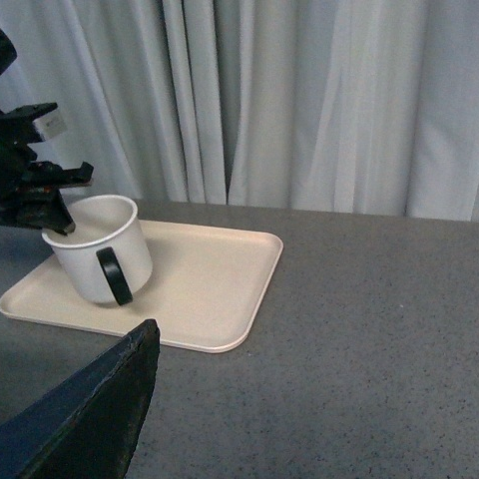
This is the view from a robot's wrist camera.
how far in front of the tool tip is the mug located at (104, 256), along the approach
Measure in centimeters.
26.4 centimeters along the approach axis.
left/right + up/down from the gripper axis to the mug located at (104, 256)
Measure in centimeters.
You'd move 19.9 centimeters left and 14.2 centimeters down.
